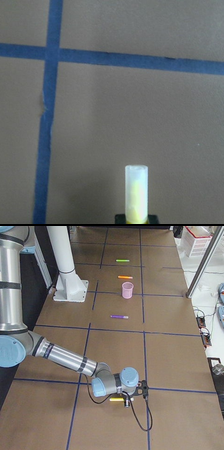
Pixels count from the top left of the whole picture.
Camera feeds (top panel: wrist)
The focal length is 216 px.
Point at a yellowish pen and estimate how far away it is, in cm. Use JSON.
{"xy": [136, 193], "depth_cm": 13.7}
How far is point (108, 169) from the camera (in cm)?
16.6
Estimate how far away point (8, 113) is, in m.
0.164
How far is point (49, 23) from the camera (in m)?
0.165
